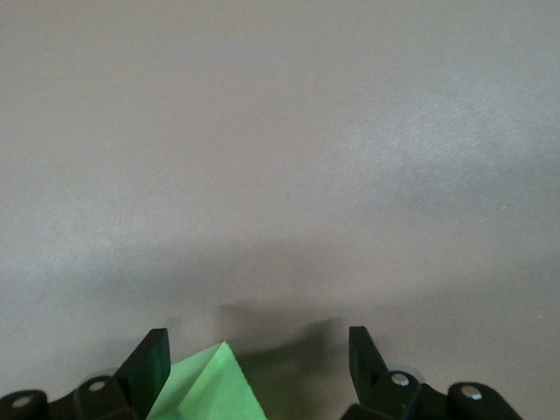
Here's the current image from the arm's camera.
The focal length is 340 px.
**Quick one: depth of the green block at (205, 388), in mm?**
approximately 142 mm

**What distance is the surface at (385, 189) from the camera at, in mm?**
approximately 175 mm

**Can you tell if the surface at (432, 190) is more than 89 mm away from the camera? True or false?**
true

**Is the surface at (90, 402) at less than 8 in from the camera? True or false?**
true

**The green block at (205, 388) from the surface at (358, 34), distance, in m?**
approximately 0.185 m

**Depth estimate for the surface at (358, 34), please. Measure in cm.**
approximately 17.6 cm

